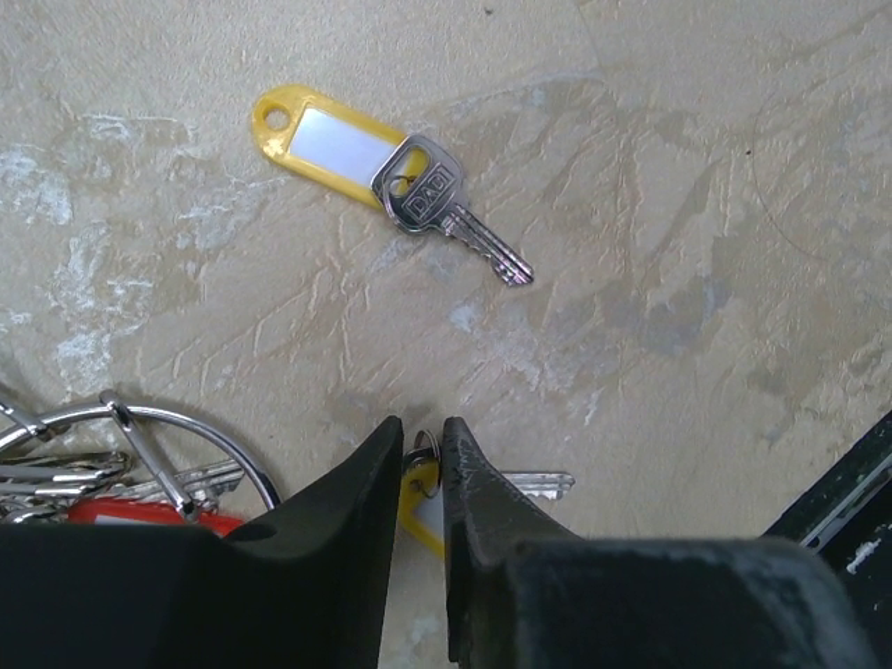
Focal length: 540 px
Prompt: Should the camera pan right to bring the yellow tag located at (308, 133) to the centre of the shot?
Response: No

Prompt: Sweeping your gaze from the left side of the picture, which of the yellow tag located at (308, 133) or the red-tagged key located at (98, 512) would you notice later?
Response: The yellow tag

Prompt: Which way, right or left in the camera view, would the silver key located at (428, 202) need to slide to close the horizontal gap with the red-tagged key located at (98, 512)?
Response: Left

